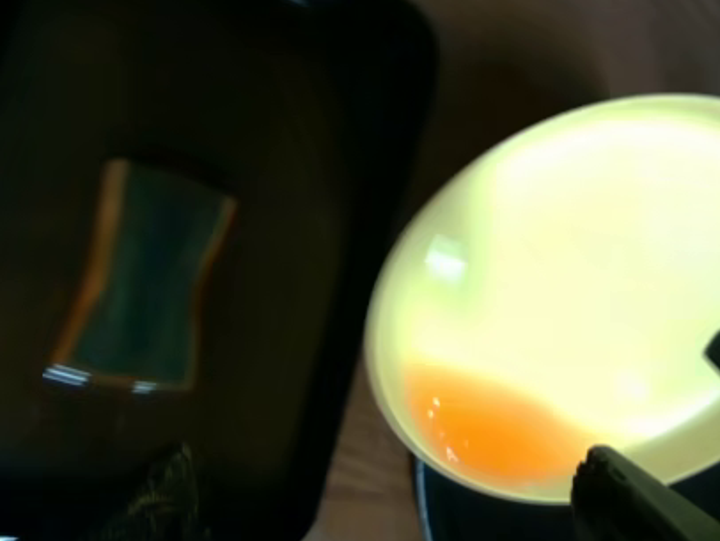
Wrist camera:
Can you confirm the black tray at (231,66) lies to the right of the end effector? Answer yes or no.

No.

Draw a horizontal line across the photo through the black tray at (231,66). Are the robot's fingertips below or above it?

Below.

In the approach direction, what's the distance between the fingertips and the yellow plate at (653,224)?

13.5 centimetres.

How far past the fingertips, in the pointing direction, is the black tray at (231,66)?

22.4 centimetres.

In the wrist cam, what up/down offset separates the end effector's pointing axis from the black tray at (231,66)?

Up: 3.8 centimetres.

